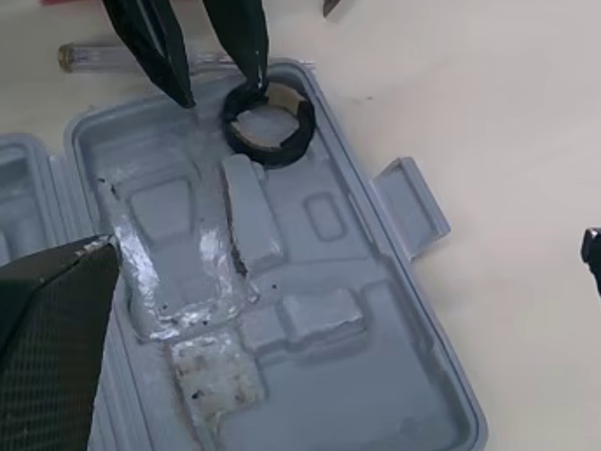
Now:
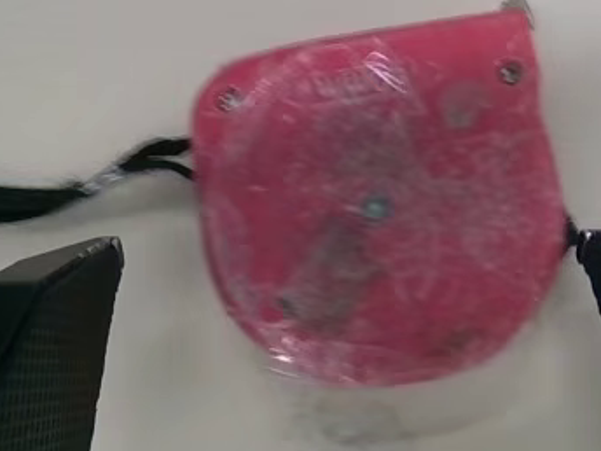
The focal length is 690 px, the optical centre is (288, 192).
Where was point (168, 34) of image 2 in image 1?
out of view
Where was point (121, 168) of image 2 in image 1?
out of view
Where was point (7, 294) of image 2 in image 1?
on the gripper
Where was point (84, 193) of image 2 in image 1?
out of view
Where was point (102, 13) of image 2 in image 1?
out of view
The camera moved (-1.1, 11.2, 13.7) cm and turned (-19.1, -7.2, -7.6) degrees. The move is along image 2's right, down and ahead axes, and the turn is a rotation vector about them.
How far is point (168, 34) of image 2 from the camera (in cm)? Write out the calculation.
Match in image 1: out of view, so can't triangulate
Depth ≈ 13.0 cm
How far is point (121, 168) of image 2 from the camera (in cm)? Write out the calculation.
Match in image 1: out of view, so can't triangulate
Depth ≈ 12.4 cm
